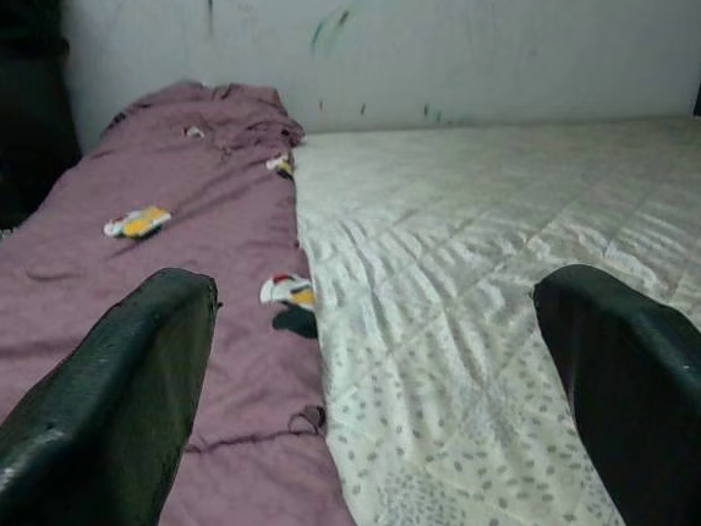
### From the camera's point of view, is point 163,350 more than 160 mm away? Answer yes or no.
No

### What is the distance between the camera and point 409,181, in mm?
935 mm

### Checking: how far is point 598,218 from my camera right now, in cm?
74.9 cm

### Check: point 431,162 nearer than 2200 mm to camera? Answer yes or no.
Yes

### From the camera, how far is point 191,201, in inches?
31.1 in

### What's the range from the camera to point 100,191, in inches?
33.3 in

